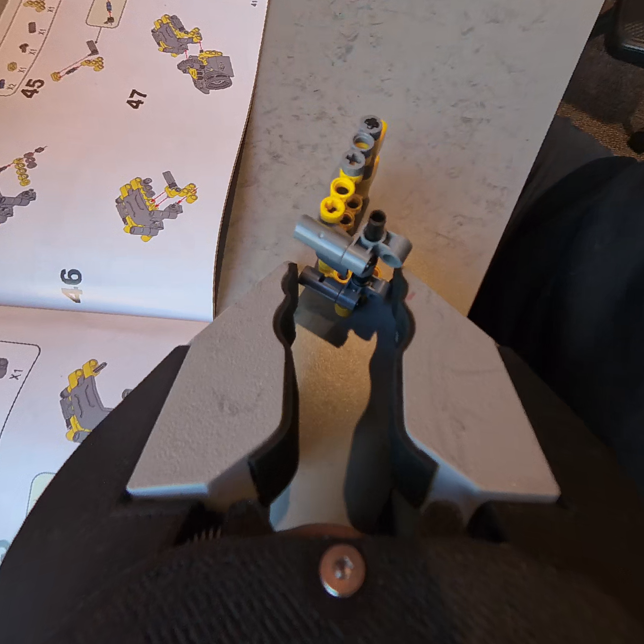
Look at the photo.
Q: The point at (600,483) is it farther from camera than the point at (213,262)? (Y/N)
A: N
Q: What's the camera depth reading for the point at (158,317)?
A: 149 mm
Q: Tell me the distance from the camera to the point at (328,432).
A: 140 mm
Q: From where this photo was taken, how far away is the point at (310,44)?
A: 189 mm
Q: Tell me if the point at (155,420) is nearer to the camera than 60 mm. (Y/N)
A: N
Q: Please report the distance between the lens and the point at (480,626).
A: 46 mm
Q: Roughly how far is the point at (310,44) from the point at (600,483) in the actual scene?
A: 218 mm
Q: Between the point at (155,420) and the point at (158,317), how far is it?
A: 80 mm
